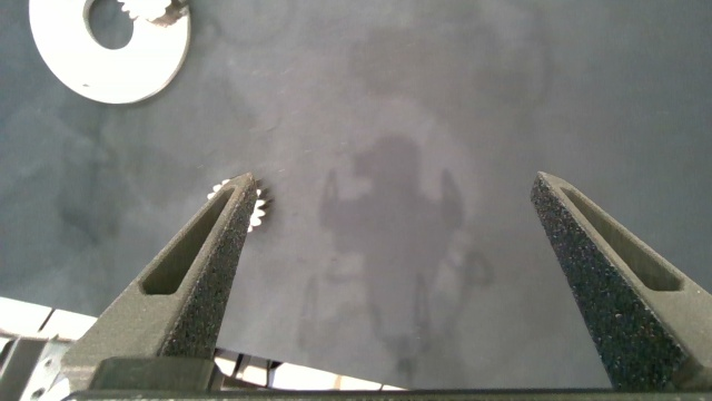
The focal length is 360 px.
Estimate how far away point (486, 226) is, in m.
0.340
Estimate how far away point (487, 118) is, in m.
0.323
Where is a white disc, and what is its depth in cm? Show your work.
Location: (125, 74)
Edges: (35, 42), (182, 64)
Size in the image = √((182 − 35)² + (64 − 42)²) = 149 px
Real size ≈ 13.4 cm
Depth = focal length × real size ÷ size in the image = 360 × 13.4 ÷ 149 = 32.4 cm
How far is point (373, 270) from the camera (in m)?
0.353
